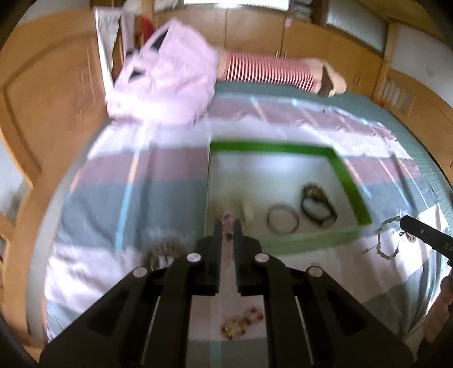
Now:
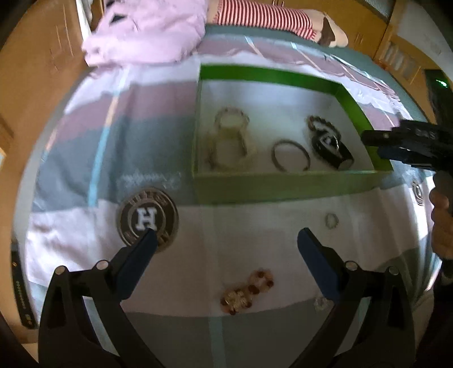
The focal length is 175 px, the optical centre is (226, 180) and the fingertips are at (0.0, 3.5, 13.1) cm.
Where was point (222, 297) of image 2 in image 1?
[223, 326]
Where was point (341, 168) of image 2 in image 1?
[324, 226]
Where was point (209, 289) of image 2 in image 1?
[212, 319]
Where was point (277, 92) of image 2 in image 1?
[275, 161]
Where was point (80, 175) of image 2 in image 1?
[107, 222]
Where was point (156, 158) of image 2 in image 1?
[174, 216]
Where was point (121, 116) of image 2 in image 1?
[143, 175]
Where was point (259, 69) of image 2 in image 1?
[263, 143]
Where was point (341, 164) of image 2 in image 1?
[325, 223]
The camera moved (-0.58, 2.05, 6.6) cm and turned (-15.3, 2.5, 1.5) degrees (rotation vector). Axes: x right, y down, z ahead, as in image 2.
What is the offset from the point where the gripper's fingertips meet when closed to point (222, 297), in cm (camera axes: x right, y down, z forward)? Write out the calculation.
Same point in image 1: (223, 326)
Lens distortion: too large to triangulate
Estimated depth ≈ 15.8 cm
Right of the camera ≈ -0.4 cm
Down from the camera ≈ 12.8 cm
From the fingertips = (right, down, depth) - fingertips = (-0.4, 12.8, 15.8) - (0.0, 3.5, 13.1) = (-0.4, 9.3, 2.7) cm
Would the fingertips close on that exact spot? no
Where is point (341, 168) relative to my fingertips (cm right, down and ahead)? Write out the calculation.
Same point in image 1: (324, 226)
Lens distortion: large, but it has little effect on this depth
With the camera's turn undone = (324, 226) rotated by (15.3, -2.5, -1.5) degrees = (312, 175)
Shift in x = 312 - 341 = -29 px
Pixels from centre = 312 - 226 = 86 px
Depth = (focal length × move right - pixels from centre × move ahead) / shift = (175 × (-0.58) - 86 × 6.6) / (-29) = (-101.5 - 567.6) / (-29) = -669.1 / (-29) = 23.1 cm
Right of the camera ≈ 18.0 cm
Down from the camera ≈ -1.8 cm
From the fingertips = (right, down, depth) - fingertips = (18.0, -1.8, 23.1) - (0.0, 3.5, 13.1) = (18.0, -5.3, 10.0) cm
Would the fingertips close on that exact spot? no
